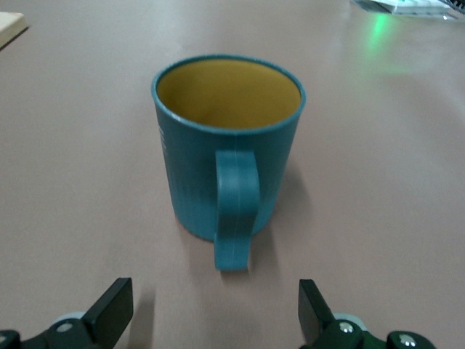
A gripper closing on the cup at pixel (229, 108) needs an opening of about 7 centimeters.
From the lens, the cup at pixel (229, 108) is about 20 centimeters away.
Taking its longest dimension, the cup at pixel (229, 108) measures about 12 centimeters.
